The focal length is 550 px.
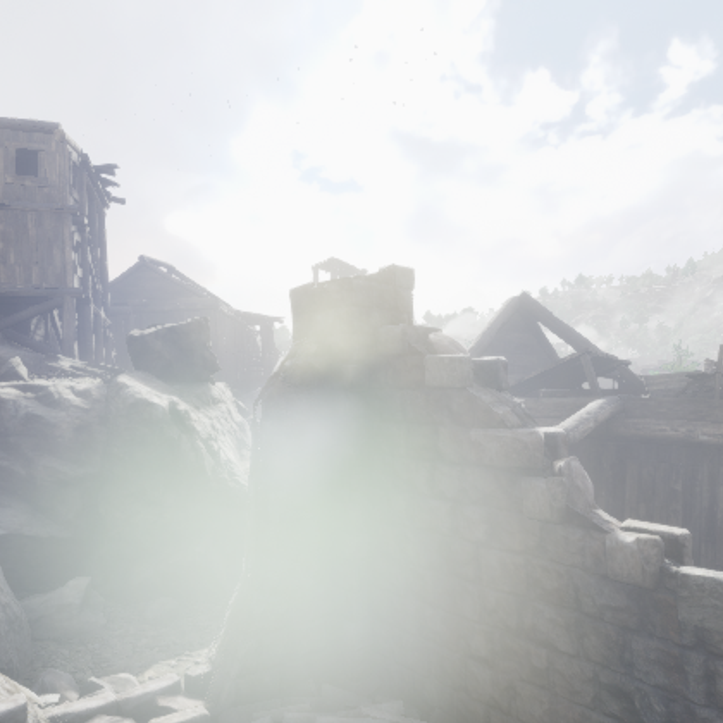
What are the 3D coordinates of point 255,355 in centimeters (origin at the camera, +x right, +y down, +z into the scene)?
(-959, -40, 4846)

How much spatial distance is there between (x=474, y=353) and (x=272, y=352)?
25.7m

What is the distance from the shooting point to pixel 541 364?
19.0m

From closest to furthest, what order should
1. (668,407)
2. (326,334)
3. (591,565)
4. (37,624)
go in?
(591,565) < (326,334) < (37,624) < (668,407)

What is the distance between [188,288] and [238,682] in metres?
31.1

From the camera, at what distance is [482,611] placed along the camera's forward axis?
19.2 feet

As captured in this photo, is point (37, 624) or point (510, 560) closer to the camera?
point (510, 560)

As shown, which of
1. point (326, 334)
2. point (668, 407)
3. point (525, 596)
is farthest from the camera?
point (668, 407)

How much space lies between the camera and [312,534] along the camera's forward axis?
269 inches

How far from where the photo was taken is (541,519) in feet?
17.8

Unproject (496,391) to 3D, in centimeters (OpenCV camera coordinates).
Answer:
(151, 37, 643)

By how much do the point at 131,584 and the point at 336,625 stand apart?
639cm

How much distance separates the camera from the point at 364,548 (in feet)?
22.6

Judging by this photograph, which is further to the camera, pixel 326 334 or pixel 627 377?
pixel 627 377

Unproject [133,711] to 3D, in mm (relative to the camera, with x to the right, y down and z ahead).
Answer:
(-2450, 3764, 5549)

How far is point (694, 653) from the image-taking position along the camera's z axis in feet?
15.0

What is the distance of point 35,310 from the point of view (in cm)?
1761

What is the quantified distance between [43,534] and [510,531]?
9566 millimetres

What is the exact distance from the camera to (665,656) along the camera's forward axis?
4.70m

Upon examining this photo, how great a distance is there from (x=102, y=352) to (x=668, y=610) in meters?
22.4

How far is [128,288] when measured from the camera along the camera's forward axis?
34.3 m

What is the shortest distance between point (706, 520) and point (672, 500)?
0.57 m
